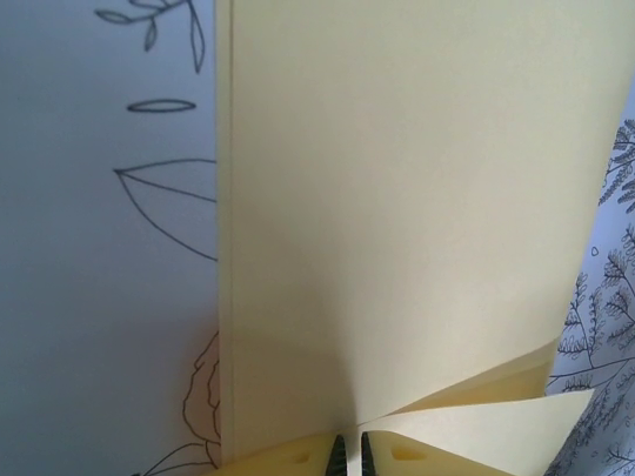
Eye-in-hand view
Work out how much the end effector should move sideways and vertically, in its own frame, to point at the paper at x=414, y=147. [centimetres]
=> right 1.1 centimetres, up 5.8 centimetres
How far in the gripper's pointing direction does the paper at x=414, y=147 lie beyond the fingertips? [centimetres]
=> 1.2 centimetres
